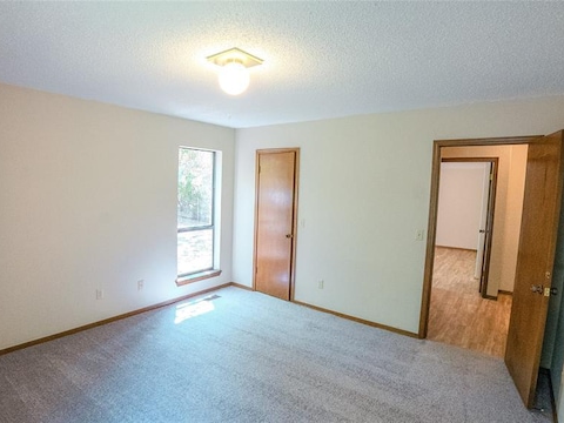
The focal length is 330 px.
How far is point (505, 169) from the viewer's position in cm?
496

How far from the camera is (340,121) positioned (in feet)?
13.0

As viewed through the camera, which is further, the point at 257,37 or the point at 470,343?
the point at 470,343

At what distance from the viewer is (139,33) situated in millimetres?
1688

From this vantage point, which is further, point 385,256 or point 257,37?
point 385,256

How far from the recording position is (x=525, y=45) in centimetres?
194

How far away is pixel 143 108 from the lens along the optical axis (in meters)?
3.51

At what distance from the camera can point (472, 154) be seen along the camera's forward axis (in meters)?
5.04

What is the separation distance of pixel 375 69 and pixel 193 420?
262 cm

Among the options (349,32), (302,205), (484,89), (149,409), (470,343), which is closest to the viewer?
(349,32)

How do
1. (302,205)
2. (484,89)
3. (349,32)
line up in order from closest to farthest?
1. (349,32)
2. (484,89)
3. (302,205)

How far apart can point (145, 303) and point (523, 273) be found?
3.75m

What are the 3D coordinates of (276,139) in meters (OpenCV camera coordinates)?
(-0.09, -0.98, 4.47)

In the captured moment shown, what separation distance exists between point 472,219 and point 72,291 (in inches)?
348

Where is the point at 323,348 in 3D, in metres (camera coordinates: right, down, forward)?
(0.39, 1.32, 3.24)

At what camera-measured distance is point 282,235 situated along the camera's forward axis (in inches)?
178

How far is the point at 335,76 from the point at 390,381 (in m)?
2.41

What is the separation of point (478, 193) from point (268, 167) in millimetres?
6467

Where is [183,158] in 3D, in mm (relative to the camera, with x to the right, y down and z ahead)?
(-1311, -708, 4262)

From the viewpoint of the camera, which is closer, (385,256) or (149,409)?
(149,409)

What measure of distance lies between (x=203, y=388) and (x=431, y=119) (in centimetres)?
322

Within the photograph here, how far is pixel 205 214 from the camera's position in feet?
15.4

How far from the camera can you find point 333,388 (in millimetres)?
2584
